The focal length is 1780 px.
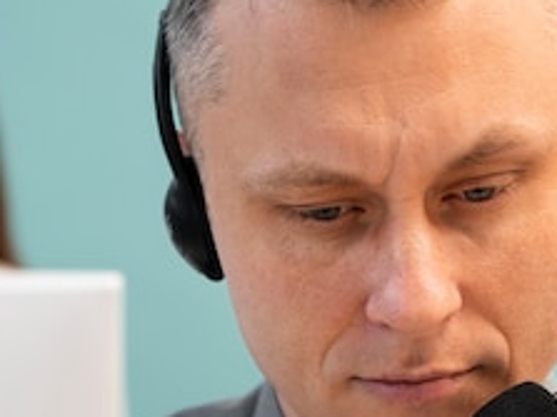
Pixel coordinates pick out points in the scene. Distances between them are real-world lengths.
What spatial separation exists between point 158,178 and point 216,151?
243 cm

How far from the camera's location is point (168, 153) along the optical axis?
104 centimetres

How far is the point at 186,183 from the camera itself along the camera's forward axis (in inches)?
41.3

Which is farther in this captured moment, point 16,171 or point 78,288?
point 16,171

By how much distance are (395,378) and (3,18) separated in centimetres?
256

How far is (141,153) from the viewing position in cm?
341

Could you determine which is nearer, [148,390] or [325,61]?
[325,61]

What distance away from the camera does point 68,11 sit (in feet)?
11.2

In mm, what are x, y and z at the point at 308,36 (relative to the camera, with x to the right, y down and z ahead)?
(15, -90, 943)

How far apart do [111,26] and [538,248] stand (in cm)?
251

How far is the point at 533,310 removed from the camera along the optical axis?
969 mm

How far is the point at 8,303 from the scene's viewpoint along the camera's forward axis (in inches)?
40.8

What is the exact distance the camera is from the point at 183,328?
338 cm

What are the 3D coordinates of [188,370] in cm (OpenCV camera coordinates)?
(-17, 31, 339)

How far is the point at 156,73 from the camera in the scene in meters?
1.03

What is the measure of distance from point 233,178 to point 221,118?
34 millimetres

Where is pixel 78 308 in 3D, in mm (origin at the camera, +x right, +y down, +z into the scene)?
(-119, 59, 1054)

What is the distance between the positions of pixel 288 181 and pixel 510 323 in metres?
0.14

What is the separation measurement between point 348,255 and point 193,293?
244 centimetres

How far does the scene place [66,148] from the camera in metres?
3.41
